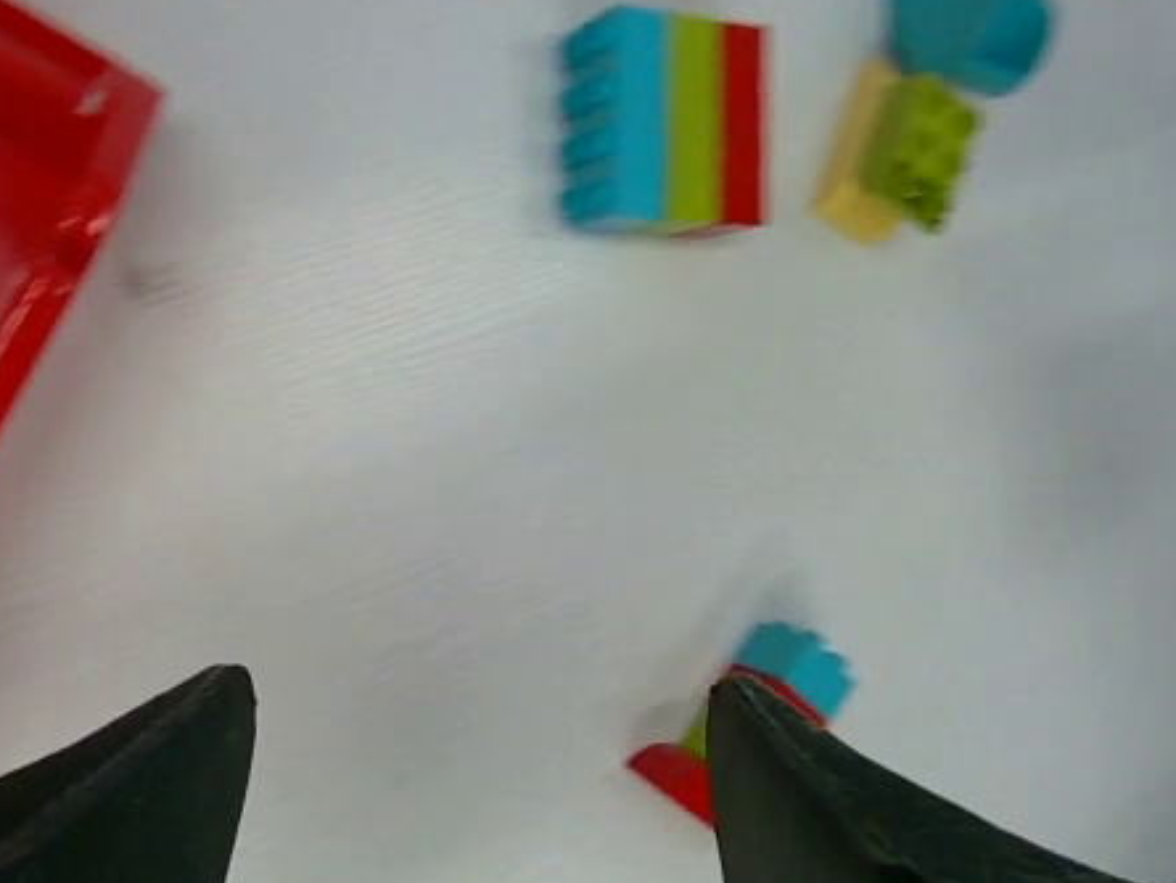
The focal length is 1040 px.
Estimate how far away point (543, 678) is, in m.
0.37
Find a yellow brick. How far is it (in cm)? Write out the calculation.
Location: (846, 202)
Edge pixels: (856, 75), (859, 242)
Size in pixels = √((859 − 856)² + (242 − 75)²) = 167 px
Actual size ≈ 6.3 cm
Depth = focal length × actual size ÷ size in pixels = 1040 × 6.3 ÷ 167 = 39.2 cm
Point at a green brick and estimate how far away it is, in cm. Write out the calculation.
Location: (918, 159)
Edge pixels: (898, 206), (945, 85)
Size in pixels = √((945 − 898)² + (206 − 85)²) = 130 px
Actual size ≈ 4.7 cm
Depth = focal length × actual size ÷ size in pixels = 1040 × 4.7 ÷ 130 = 37.6 cm
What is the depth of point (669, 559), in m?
0.39
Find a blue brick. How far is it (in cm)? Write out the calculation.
Location: (617, 54)
Edge pixels: (614, 9), (614, 228)
Size in pixels = 228 − 9 = 219 px
Actual size ≈ 6.4 cm
Depth = focal length × actual size ÷ size in pixels = 1040 × 6.4 ÷ 219 = 30.4 cm
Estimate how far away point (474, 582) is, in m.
0.35
